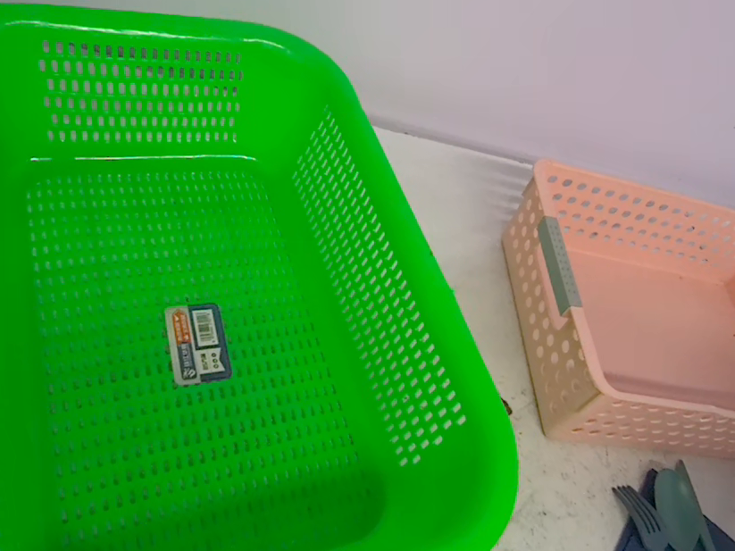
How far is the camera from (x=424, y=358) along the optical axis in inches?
13.94

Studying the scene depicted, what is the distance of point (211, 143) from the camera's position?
0.478m

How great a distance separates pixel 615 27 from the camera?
0.563 metres

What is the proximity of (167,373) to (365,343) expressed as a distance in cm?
12.6

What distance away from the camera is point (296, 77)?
1.490ft

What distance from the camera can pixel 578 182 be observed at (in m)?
0.517

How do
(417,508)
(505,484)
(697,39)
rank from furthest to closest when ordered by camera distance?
(697,39)
(417,508)
(505,484)

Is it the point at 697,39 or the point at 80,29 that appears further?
the point at 697,39

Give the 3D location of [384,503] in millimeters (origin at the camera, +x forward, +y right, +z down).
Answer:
(366, 11, 131)

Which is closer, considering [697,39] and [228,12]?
[228,12]

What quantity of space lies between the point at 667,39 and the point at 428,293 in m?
0.401

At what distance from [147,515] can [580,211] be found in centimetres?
41.5

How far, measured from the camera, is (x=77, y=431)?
13.46 inches

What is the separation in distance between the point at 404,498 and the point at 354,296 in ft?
0.422

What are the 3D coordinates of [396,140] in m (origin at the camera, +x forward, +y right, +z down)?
(0.589, 0.028, -0.121)

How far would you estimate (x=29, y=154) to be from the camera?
1.397ft

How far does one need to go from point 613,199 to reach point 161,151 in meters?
0.380

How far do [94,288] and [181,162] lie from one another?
123mm

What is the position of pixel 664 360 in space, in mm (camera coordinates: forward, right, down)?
(529, 267, 72)

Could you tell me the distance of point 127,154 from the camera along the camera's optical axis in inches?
17.95

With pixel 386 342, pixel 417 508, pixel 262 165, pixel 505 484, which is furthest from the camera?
pixel 262 165

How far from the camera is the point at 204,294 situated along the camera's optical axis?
41.7cm

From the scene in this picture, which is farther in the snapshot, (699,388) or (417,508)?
(699,388)
